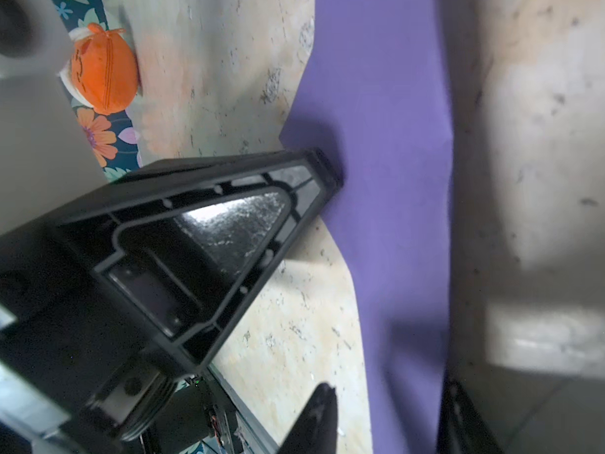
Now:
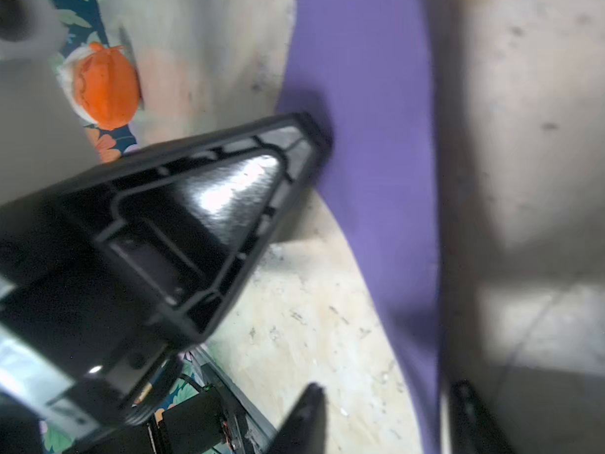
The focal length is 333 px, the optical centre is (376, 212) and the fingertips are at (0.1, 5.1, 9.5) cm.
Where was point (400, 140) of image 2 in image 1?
[421, 184]
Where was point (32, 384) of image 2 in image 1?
[27, 416]
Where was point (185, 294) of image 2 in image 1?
[183, 325]
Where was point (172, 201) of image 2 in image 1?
[174, 232]
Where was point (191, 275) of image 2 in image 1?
[190, 305]
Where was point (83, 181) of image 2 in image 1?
[85, 210]
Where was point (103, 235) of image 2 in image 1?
[102, 265]
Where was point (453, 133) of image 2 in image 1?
[476, 187]
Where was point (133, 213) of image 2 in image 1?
[133, 243]
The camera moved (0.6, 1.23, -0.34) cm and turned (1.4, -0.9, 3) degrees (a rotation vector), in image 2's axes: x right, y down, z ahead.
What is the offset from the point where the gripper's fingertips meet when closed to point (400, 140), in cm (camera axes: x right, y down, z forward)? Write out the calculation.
In image 1: (421, 184)
Lens distortion: small
Corrected for the turn = (421, 184) rotated by (-1.4, 0.9, -3) degrees = (425, 190)
Disparity in y = 190 − 140 = 50 px
Pixels from centre = 190 − 212 = -22 px
Depth = (focal length × move down − pixels from centre × move ahead) ÷ disparity = (333 × 1.23 − (-22) × (-0.34)) ÷ 50 = (409.59 − 7.48) ÷ 50 = 402.11 ÷ 50 = 8.0 cm
Right of the camera = (x − centre x) × depth ÷ focal length = (400 − 376) × 8.0 ÷ 333 = 0.6 cm
Down from the camera = (y − centre y) × depth ÷ focal length = (140 − 212) × 8.0 ÷ 333 = -1.7 cm
Offset = (right, down, depth) − fingertips = (0.6, -1.7, 8.0) − (0.1, 5.1, 9.5) = (0.5, -6.8, -1.5) cm
Between the fingers? no
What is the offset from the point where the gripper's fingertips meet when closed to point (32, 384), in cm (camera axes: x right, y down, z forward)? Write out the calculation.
In image 1: (27, 416)
Lens distortion: small
Corrected for the turn = (27, 416) rotated by (-1.4, 0.9, -3) degrees = (44, 442)
Disparity in y = 442 − 384 = 58 px
Pixels from centre = 442 − 212 = 230 px
Depth = (focal length × move down − pixels from centre × move ahead) ÷ disparity = (333 × 1.23 − 230 × (-0.34)) ÷ 58 = (409.59 − (-78.2)) ÷ 58 = 487.79 ÷ 58 = 8.4 cm
Right of the camera ≈ -8.7 cm
Down from the camera ≈ 4.1 cm
Offset = (right, down, depth) − fingertips = (-8.7, 4.1, 8.4) − (0.1, 5.1, 9.5) = (-8.8, -1.0, -1.1) cm
Between the fingers? no
